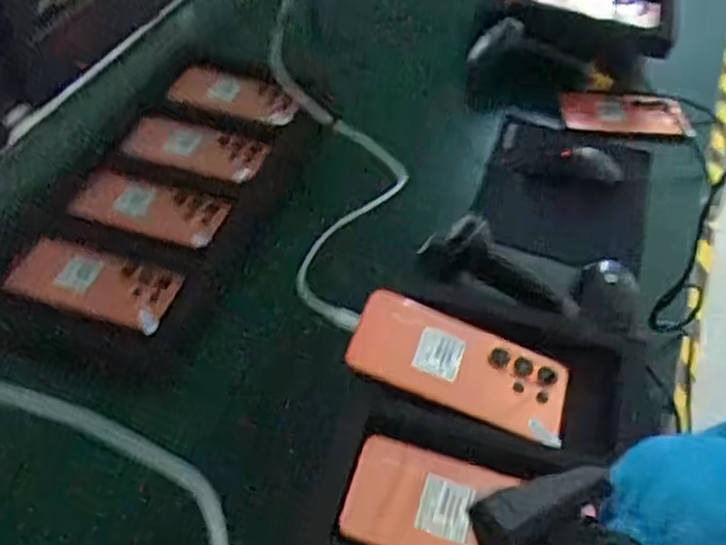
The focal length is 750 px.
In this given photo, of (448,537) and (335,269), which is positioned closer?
(448,537)

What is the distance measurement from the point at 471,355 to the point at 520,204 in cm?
46.5

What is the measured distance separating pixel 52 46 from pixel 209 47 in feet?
0.710

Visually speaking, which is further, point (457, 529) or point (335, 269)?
point (335, 269)

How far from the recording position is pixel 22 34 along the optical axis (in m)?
0.968

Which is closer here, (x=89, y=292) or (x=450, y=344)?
(x=450, y=344)

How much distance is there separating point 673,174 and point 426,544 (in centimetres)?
65.2

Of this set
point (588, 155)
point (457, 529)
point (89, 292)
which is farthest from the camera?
point (588, 155)

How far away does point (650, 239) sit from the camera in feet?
3.376

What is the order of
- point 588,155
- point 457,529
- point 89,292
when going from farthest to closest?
point 588,155 > point 89,292 > point 457,529

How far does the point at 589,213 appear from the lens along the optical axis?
1.004m

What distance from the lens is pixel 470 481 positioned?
532 mm

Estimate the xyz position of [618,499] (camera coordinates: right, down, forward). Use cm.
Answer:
(12.6, 11.2, 36.8)

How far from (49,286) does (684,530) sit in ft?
1.950

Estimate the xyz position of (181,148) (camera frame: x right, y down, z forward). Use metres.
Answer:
(-0.215, -0.147, 0.884)

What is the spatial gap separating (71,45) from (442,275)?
0.585 m

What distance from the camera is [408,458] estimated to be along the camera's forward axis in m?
0.536

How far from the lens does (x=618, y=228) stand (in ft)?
3.313

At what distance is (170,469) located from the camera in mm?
366

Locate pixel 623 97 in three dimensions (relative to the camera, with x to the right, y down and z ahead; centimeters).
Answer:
(33.7, -22.6, 96.6)

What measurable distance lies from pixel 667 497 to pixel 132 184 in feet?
2.120

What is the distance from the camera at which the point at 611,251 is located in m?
1.044

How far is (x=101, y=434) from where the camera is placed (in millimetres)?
377
